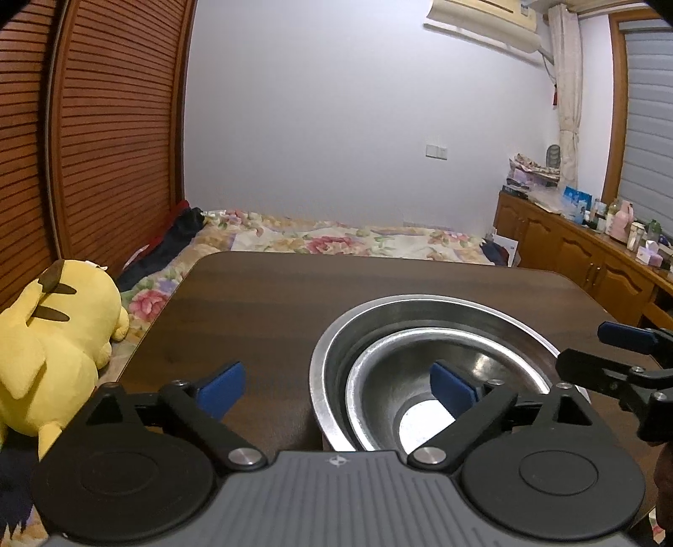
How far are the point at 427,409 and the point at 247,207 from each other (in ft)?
7.268

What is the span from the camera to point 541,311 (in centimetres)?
39.1

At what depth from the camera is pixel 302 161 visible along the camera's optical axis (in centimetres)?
203.4

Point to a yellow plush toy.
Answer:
(55, 345)

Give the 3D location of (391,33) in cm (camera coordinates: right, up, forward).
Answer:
(36.3, 178.4, 160.7)

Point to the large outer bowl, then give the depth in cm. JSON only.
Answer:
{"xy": [442, 314], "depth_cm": 22.5}

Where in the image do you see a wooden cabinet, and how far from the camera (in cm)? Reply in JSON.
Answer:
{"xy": [581, 253], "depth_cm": 130.1}

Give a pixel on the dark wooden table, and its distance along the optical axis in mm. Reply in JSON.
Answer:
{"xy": [253, 303], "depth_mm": 349}

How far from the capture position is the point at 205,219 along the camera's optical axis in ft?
4.093

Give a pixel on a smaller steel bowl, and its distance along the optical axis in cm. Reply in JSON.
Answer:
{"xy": [387, 379], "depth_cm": 19.2}

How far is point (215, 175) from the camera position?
2042 mm

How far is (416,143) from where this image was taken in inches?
78.76

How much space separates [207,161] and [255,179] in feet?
1.305

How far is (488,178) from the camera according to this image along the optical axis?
2117 millimetres

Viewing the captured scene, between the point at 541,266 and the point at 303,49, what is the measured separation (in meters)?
2.125

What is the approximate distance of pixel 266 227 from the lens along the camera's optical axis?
1365 mm

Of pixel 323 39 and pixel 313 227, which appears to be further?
pixel 323 39

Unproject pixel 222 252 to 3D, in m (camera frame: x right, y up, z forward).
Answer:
(-0.185, 0.059, 0.466)

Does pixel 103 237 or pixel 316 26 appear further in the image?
pixel 316 26

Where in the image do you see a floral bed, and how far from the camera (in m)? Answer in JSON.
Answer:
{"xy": [337, 240], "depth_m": 1.339}

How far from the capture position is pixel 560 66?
4.543ft

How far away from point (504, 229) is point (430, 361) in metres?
2.316

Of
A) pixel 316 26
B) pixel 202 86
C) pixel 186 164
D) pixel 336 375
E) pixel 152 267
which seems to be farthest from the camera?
pixel 186 164
